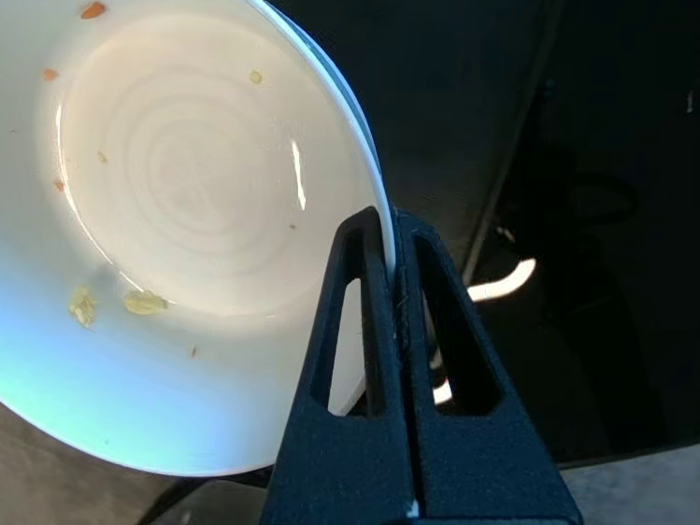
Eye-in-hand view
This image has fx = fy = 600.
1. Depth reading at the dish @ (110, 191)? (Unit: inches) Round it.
Roughly 7 inches
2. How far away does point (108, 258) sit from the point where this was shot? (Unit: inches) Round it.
Roughly 7 inches
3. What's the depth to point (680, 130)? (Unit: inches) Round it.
Roughly 10 inches
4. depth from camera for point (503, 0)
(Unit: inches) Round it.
Roughly 10 inches
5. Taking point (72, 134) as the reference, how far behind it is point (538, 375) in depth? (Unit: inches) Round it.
Roughly 4 inches
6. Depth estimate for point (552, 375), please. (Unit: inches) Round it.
Roughly 11 inches
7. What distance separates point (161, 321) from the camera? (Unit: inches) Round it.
Roughly 7 inches
